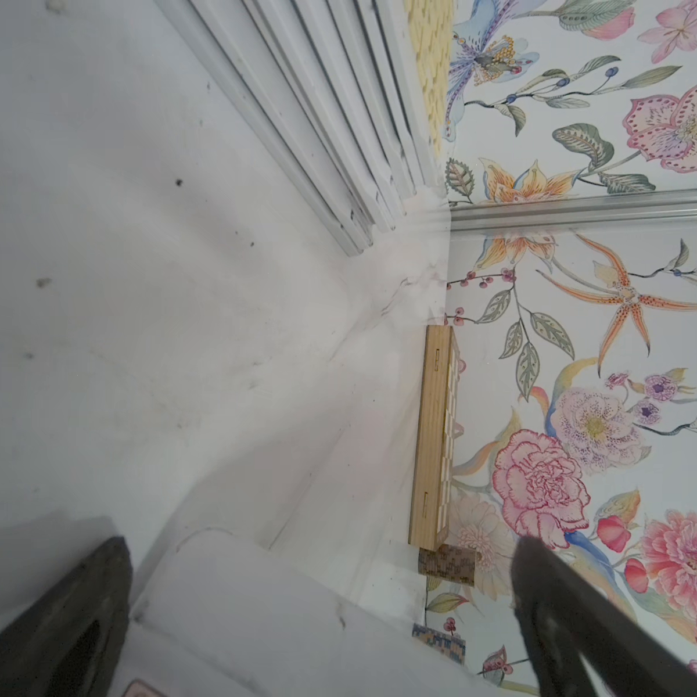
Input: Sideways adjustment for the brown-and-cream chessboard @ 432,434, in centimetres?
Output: Right 12.6 centimetres
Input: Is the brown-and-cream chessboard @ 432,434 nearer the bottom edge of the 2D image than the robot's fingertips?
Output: No
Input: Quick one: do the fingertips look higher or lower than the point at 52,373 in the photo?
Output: Lower
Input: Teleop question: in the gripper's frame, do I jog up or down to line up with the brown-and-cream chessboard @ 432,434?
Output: Down
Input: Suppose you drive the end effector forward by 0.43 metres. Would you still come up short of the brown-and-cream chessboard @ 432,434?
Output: No
